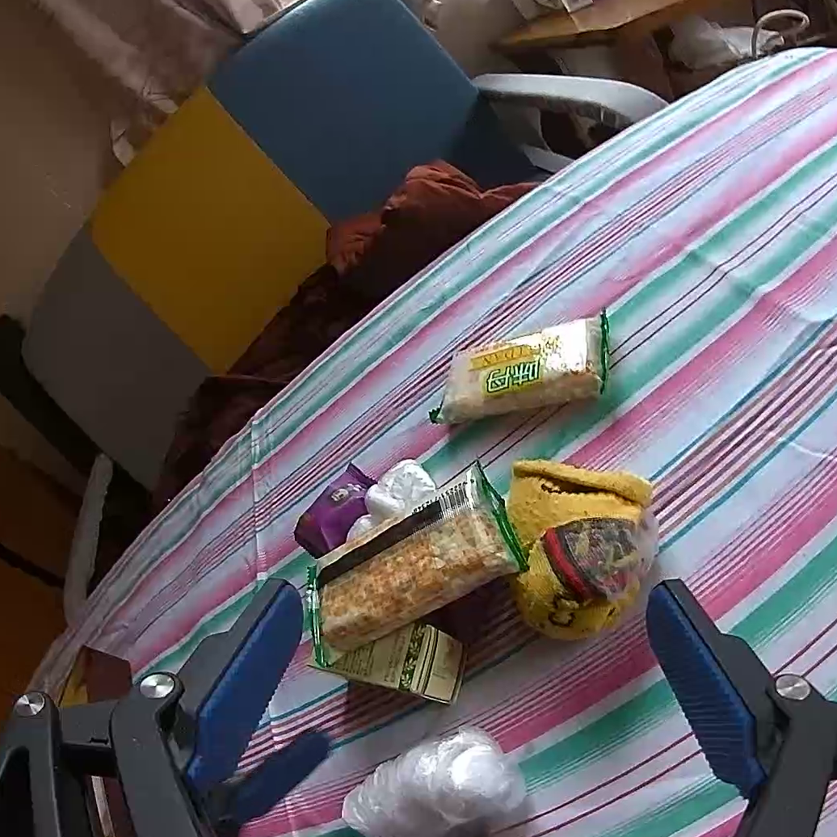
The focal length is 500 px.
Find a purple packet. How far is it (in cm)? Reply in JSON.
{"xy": [329, 519], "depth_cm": 26.9}
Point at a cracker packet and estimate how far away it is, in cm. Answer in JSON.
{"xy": [553, 366], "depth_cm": 25.6}
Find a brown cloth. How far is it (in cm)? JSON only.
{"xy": [441, 205], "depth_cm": 42.9}
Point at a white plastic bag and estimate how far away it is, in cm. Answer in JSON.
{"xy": [436, 785], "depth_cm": 14.6}
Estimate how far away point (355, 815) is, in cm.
15.9
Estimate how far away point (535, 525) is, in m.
0.189
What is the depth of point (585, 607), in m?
0.161
